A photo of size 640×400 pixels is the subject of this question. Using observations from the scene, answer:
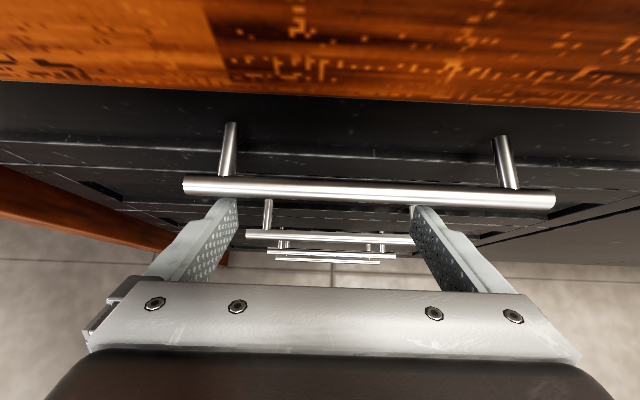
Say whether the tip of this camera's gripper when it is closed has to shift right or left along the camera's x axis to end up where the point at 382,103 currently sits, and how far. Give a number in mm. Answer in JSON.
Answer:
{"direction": "right", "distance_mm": 31}

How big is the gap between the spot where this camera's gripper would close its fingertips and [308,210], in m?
0.164

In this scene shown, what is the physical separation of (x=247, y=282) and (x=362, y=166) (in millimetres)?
784

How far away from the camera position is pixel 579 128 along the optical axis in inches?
6.35

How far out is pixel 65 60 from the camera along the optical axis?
6.6 centimetres

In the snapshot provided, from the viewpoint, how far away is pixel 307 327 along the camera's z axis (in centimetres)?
6.3

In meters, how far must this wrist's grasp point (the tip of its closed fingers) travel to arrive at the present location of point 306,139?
0.057

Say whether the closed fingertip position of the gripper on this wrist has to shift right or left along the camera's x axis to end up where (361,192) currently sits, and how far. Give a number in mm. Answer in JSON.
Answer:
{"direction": "right", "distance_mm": 19}

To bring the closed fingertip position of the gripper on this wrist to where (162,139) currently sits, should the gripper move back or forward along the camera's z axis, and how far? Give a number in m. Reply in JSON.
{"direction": "forward", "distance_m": 0.027}

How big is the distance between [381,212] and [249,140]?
19.6 cm

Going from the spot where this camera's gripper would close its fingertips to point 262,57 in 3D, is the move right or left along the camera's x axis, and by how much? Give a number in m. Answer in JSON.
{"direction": "left", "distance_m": 0.017}

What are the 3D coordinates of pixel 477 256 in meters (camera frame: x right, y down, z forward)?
(0.068, 0.024, 0.114)

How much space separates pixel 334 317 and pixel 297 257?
45.1 centimetres

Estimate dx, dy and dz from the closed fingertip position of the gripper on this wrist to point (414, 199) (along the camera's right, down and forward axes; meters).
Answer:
(0.048, -0.010, -0.021)

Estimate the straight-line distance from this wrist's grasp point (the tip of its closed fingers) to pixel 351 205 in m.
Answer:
0.168

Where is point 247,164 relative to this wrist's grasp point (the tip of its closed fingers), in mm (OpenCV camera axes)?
(-60, -38, 44)

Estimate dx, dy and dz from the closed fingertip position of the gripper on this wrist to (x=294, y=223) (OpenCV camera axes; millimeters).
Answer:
(-45, 28, 268)

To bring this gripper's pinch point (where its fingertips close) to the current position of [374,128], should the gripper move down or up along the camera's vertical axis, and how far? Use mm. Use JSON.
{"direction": "up", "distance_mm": 55}

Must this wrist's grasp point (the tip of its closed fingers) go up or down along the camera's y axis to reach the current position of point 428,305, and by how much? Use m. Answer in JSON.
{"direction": "down", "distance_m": 0.018}

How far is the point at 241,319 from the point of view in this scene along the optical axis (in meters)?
0.064
